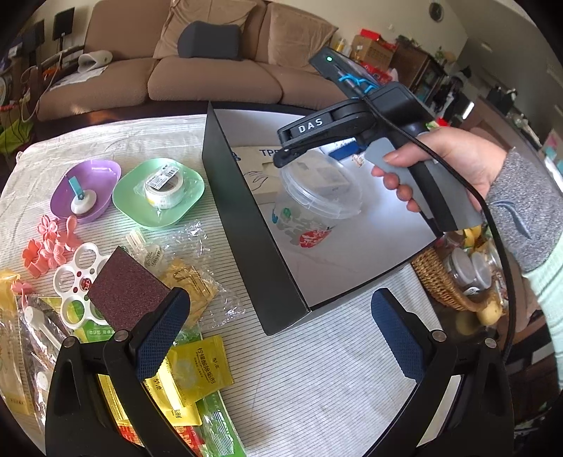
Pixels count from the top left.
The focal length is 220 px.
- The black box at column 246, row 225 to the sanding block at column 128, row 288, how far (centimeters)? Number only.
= 13.0
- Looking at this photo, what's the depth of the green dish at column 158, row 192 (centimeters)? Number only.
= 26.0
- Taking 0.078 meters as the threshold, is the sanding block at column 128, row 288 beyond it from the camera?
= yep
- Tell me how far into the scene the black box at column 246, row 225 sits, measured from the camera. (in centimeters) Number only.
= 20.9
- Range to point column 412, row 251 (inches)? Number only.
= 12.7
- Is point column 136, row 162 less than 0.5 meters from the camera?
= yep
